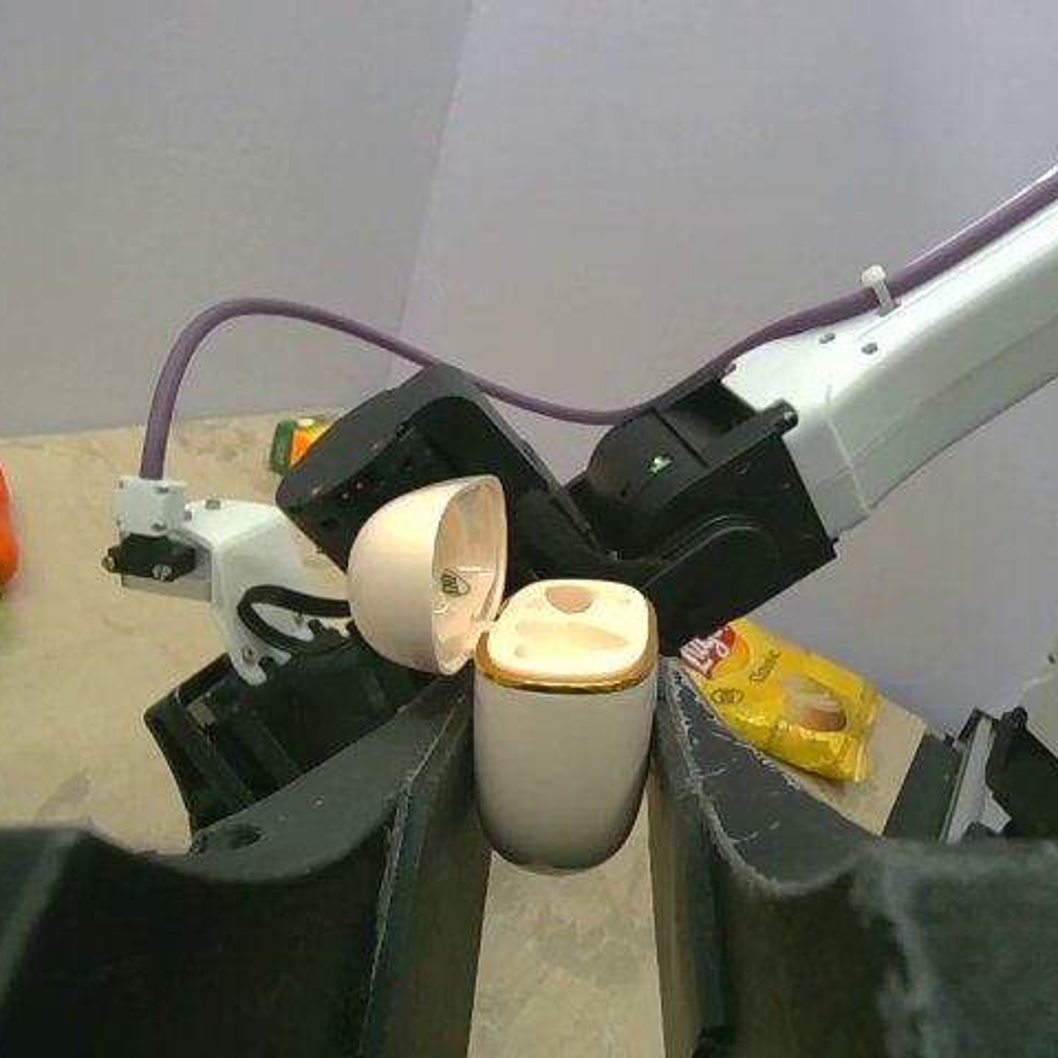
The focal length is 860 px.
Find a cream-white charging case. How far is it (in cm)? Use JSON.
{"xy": [565, 655], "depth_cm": 10.3}
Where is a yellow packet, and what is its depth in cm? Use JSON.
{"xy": [785, 699], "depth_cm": 64.1}
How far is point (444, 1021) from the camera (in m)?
0.09
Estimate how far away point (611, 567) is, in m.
0.27
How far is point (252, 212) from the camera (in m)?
0.77
